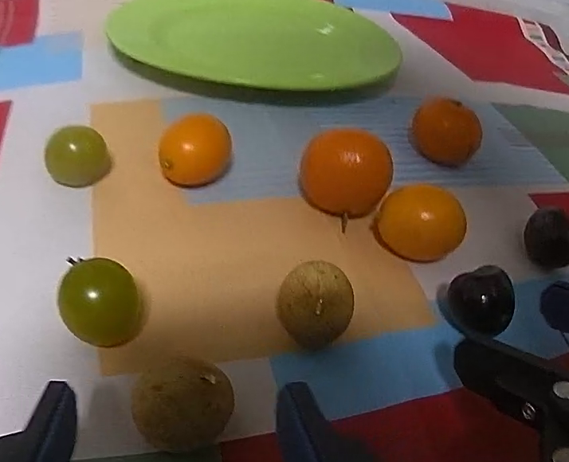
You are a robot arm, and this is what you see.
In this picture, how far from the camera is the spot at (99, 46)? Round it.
Roughly 34 centimetres from the viewpoint.
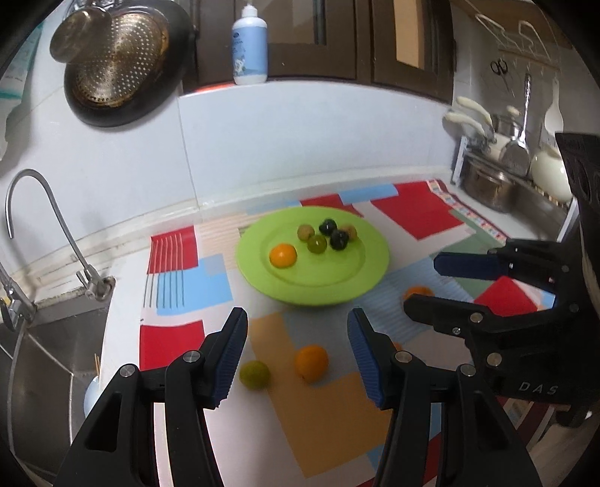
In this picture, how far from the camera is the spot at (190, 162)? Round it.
Roughly 34 centimetres from the viewpoint.
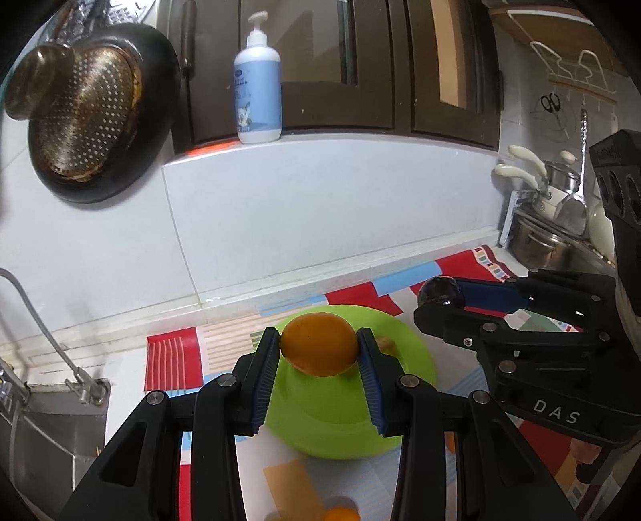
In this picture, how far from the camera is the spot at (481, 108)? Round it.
Roughly 42 centimetres from the viewpoint.
